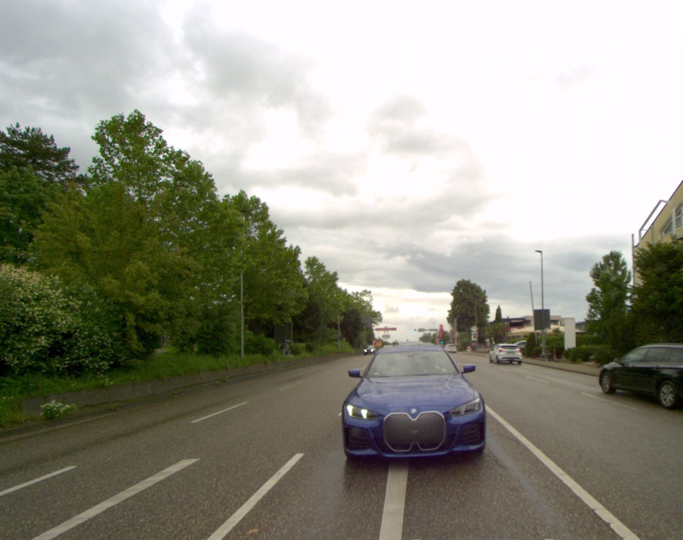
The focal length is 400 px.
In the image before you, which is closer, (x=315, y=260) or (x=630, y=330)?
(x=630, y=330)

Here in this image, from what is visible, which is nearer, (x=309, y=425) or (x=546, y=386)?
(x=309, y=425)

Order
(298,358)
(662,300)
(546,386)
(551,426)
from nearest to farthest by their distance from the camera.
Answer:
(551,426)
(546,386)
(662,300)
(298,358)

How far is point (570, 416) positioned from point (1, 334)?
12854 millimetres

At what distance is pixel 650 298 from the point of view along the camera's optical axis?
566 inches

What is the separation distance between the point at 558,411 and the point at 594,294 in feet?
134

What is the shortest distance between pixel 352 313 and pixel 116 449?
60.0m

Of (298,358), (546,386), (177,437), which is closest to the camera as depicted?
(177,437)

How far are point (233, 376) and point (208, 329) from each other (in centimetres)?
262

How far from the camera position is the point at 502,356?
80.4 ft

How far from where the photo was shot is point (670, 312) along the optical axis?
14.2m

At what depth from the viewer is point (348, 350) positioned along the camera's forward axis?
5547cm

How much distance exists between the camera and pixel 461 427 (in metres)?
4.27

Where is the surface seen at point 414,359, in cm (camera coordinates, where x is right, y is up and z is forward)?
(123, -147, 631)

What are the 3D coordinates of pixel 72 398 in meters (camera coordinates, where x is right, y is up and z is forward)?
(-6.67, -3.37, 11.20)

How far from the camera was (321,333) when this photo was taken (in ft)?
138

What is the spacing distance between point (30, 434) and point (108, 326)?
4.09 m

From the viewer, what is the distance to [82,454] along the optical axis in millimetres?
7219

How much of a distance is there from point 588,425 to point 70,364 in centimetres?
1326

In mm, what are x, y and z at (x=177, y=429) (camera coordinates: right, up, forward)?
(-3393, -3429, 8806)

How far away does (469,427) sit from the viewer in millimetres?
4244

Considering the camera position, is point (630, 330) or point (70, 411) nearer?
point (70, 411)

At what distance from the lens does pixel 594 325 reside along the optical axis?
135 ft
